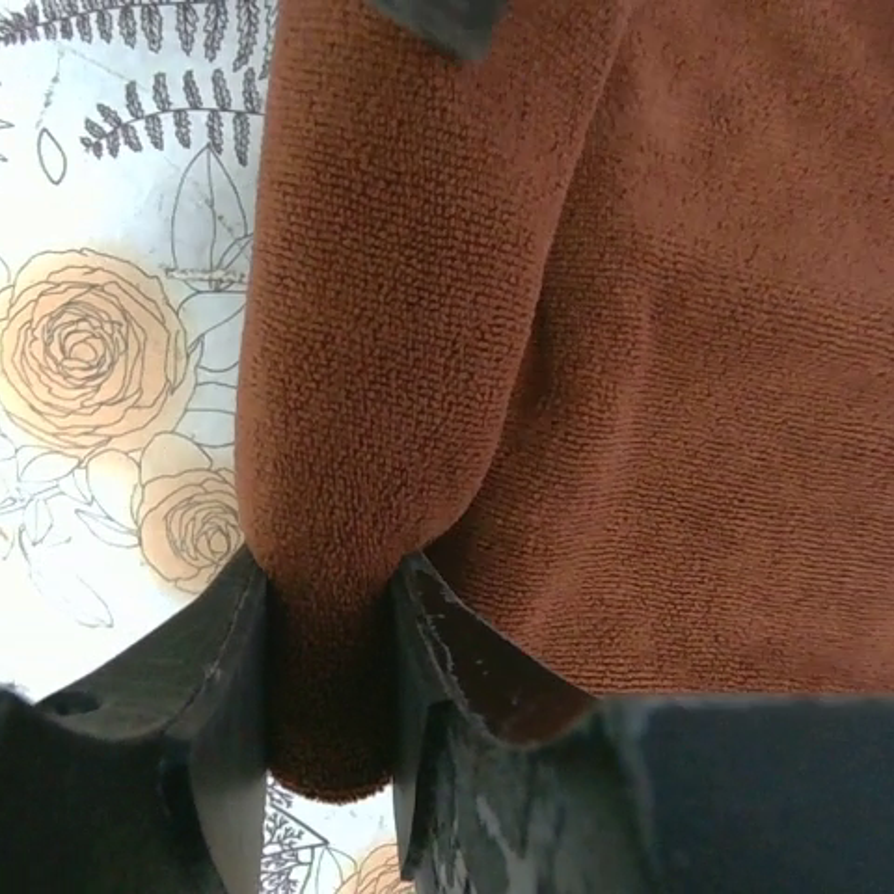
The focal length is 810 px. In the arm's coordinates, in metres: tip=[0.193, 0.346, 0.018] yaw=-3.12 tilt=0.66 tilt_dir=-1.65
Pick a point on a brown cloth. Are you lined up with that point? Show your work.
Brown cloth: at (680, 354)
Where the gripper would land if it went straight down: (330, 550)
Error right in the picture: about 0.065 m
Error up in the picture: about 0.036 m
Picture right, in the arm's axes = (cos(yaw), sin(yaw)) = (cos(-3.12), sin(-3.12)) = (-1.000, -0.022)
Picture up, in the arm's axes = (-sin(yaw), cos(yaw)) = (0.022, -1.000)
Move = error right * picture right + error up * picture up = 0.065 * (-1.000, -0.022) + 0.036 * (0.022, -1.000) = (-0.064, -0.037) m
Target = tip + move = (0.193, 0.346) + (-0.064, -0.037) = (0.129, 0.309) m
Length of the move = sqrt((-0.064)^2 + (-0.037)^2) = 0.074 m
Lined up (within 0.02 m)? 0.074 >= 0.02, so no
